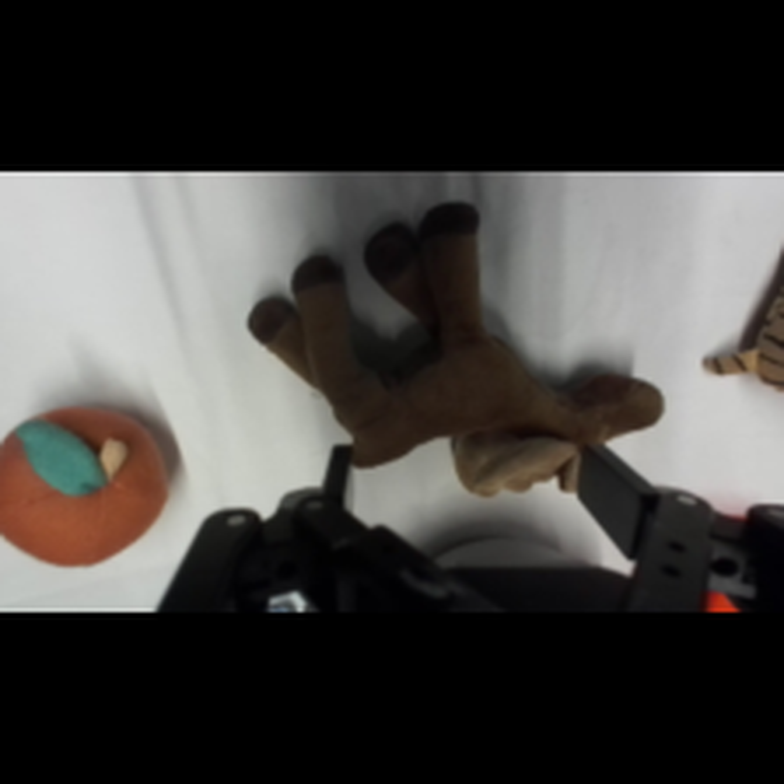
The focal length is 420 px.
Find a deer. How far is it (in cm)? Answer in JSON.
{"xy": [456, 376], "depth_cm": 22.2}
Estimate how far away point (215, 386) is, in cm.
27.7
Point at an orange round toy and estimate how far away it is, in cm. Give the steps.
Location: (78, 488)
Endpoints: (84, 411), (84, 565)
Span in pixels = 565 - 411 = 154 px
Real span: about 9.0 cm
Depth = focal length * real span / span in pixels = 420 * 9.0 / 154 = 24.5 cm
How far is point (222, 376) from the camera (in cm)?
27.5
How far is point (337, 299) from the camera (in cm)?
23.2
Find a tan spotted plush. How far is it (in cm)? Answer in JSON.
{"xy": [757, 341], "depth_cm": 26.1}
